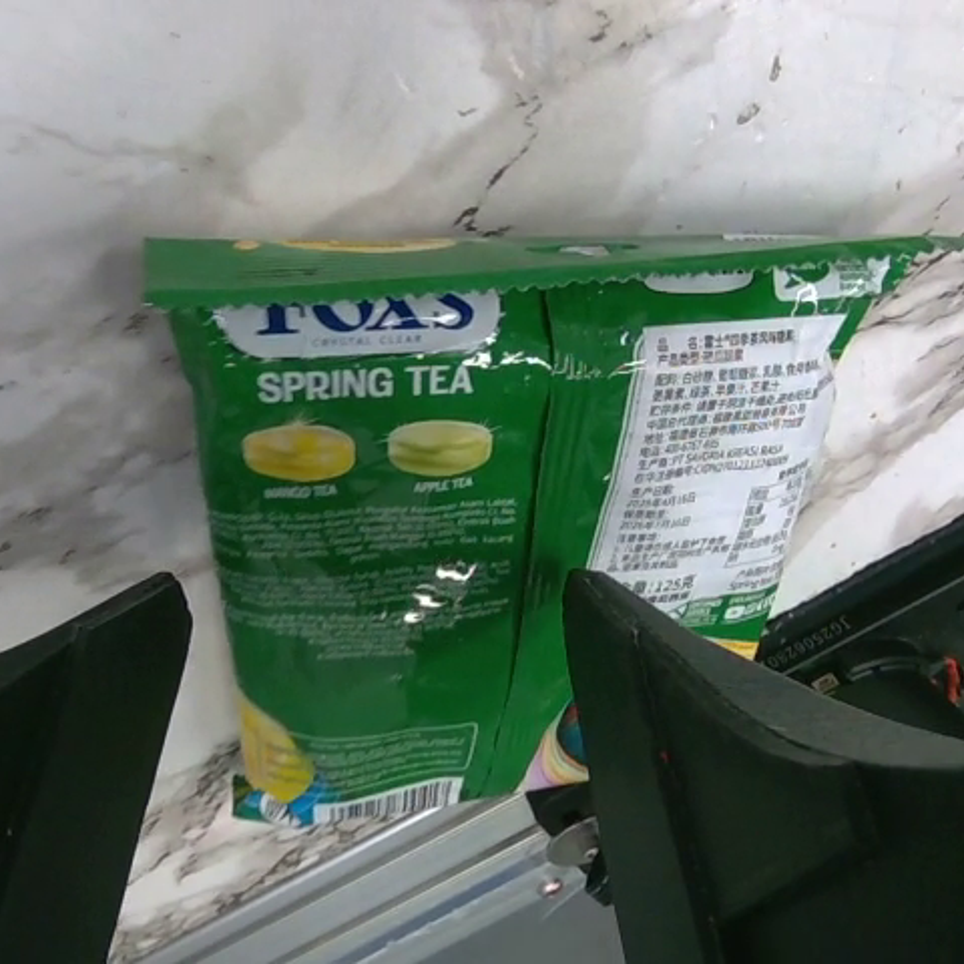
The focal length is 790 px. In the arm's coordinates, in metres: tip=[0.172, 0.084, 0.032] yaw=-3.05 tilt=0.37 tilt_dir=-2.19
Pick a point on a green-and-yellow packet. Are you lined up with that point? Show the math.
Green-and-yellow packet: pixel (446, 503)
Where the gripper would land: (374, 590)
Error right in the picture ≈ 0.013 m
Error up in the picture ≈ 0.019 m
Picture right, in the arm's axes = (cos(yaw), sin(yaw)) = (cos(-3.05), sin(-3.05)) = (-0.996, -0.091)
Picture up, in the arm's axes = (-sin(yaw), cos(yaw)) = (0.091, -0.996)
Move = error right * picture right + error up * picture up = 0.013 * (-0.996, -0.091) + 0.019 * (0.091, -0.996) = (-0.011, -0.020) m
Target = tip + move = (0.172, 0.084) + (-0.011, -0.020) = (0.161, 0.064) m
Length of the move = sqrt((-0.011)^2 + (-0.020)^2) = 0.023 m
Lined up (within 0.02 m)? 0.023 >= 0.02, so no
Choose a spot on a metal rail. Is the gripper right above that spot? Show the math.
Metal rail: pixel (366, 904)
Where the gripper would land: (374, 590)
Error right in the picture ≈ 0.000 m
Error up in the picture ≈ -0.172 m
Picture right, in the arm's axes = (cos(yaw), sin(yaw)) = (cos(-3.05), sin(-3.05)) = (-0.996, -0.091)
Picture up, in the arm's axes = (-sin(yaw), cos(yaw)) = (0.091, -0.996)
Move = error right * picture right + error up * picture up = 0.000 * (-0.996, -0.091) + (-0.172) * (0.091, -0.996) = (-0.016, 0.171) m
Target = tip + move = (0.172, 0.084) + (-0.016, 0.171) = (0.156, 0.255) m
Length of the move = sqrt((-0.016)^2 + 0.171^2) = 0.172 m
Lined up (within 0.02 m)? 0.172 >= 0.02, so no
